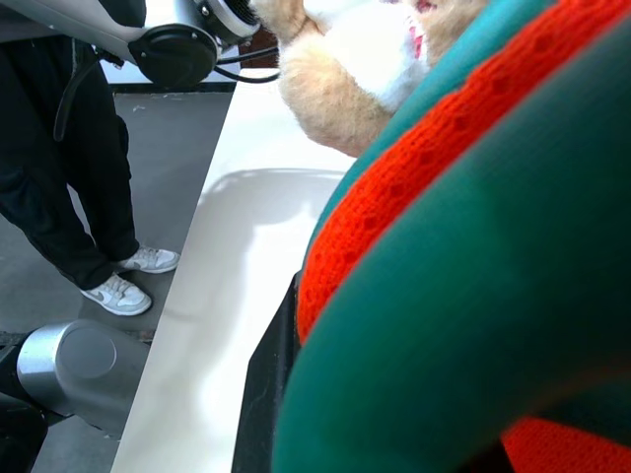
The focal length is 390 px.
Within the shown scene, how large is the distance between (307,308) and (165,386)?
0.235 m

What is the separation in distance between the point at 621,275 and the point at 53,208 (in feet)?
3.622

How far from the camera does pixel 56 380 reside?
341 millimetres

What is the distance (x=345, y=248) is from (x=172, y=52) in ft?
0.975

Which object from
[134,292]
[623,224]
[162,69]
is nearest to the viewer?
[623,224]

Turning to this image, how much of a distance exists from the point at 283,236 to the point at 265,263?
0.127 feet

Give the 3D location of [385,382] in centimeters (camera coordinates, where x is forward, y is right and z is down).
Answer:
(5.7, 1.1, 2.1)

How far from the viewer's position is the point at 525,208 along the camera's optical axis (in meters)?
0.052

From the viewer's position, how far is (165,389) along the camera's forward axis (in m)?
0.259

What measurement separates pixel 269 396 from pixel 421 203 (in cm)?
4.0

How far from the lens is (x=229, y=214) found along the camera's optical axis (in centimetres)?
39.5

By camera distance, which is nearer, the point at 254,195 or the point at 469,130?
the point at 469,130

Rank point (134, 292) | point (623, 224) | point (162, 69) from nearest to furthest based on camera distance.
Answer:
point (623, 224), point (162, 69), point (134, 292)

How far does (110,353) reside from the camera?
38.8cm

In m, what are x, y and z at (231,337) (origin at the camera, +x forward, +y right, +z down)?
(0.288, -0.058, 0.075)

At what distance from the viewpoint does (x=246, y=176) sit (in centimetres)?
44.8

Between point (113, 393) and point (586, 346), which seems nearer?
point (586, 346)

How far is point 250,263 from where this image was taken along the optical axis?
1.125 feet

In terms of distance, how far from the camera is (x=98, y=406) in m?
0.377

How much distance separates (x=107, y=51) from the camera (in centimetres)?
30.1

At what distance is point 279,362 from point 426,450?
0.087ft

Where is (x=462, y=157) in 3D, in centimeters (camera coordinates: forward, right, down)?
(5.6, 2.2, -1.1)
